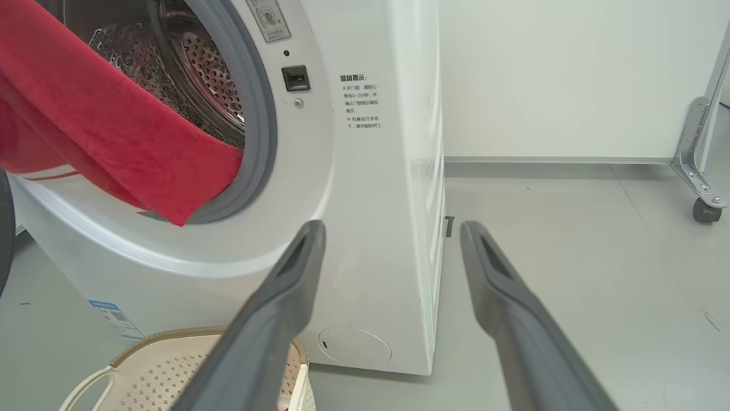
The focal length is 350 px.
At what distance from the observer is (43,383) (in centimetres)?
62.5

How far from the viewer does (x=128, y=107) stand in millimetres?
284

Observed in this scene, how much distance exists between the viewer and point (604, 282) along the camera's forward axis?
631 millimetres

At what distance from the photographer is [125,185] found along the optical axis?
0.308 meters

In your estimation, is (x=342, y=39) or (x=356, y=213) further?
(x=356, y=213)

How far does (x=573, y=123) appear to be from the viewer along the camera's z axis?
82.1 cm

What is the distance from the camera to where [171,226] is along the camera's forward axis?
0.455 m

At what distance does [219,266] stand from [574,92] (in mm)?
817

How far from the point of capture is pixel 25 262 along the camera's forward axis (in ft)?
3.276

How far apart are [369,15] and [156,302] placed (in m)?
0.514

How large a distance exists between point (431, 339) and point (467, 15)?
665mm

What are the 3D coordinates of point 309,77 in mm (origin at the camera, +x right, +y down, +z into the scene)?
(-48, -111, 307)

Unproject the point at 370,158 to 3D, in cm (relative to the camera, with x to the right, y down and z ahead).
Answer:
(0.5, -4.3, 31.6)

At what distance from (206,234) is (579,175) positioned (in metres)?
0.967

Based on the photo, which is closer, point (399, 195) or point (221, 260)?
point (399, 195)

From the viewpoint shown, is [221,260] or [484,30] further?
[484,30]

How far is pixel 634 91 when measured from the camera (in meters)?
0.748
